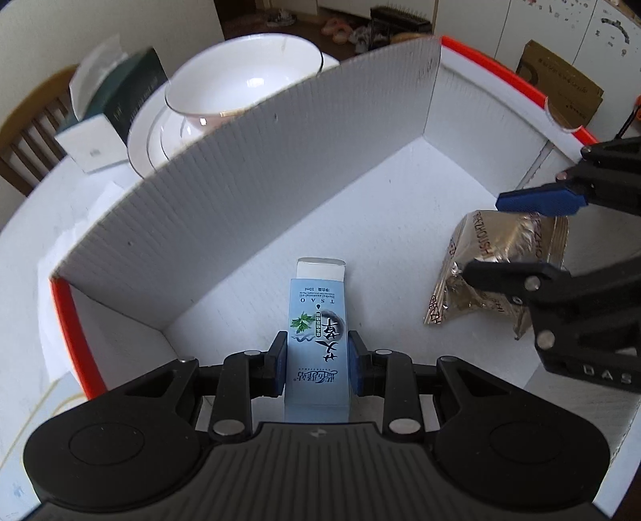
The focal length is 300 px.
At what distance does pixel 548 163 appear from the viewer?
0.15 m

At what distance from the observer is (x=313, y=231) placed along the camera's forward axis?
21.5 centimetres

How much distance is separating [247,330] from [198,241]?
67mm

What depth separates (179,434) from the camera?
53 millimetres

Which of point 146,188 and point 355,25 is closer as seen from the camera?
point 146,188

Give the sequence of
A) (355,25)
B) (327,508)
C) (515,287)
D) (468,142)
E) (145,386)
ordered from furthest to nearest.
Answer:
(355,25)
(468,142)
(515,287)
(145,386)
(327,508)

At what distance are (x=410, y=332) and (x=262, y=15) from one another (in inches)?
117.05

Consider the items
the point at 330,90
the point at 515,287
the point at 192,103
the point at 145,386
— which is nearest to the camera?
the point at 145,386

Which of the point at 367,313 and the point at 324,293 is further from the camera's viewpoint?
the point at 367,313

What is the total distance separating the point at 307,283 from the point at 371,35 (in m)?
2.07

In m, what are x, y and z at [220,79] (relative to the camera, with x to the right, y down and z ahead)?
(-0.078, -0.151, 0.198)

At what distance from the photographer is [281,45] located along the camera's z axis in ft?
0.64

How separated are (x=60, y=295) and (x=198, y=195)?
0.272 ft

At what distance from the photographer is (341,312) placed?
0.15 metres

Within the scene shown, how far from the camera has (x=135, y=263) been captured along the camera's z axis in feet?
0.44

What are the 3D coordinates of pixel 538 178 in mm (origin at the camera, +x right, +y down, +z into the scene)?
(161, -64, 167)

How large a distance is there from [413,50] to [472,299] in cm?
16.3

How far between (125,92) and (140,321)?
24.7cm

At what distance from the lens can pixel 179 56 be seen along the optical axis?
796mm

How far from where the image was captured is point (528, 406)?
5.7 cm

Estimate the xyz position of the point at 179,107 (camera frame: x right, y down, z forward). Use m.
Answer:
(-0.093, -0.108, 0.167)

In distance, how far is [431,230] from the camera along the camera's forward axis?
0.691 ft

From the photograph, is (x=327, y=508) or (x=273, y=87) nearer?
(x=327, y=508)
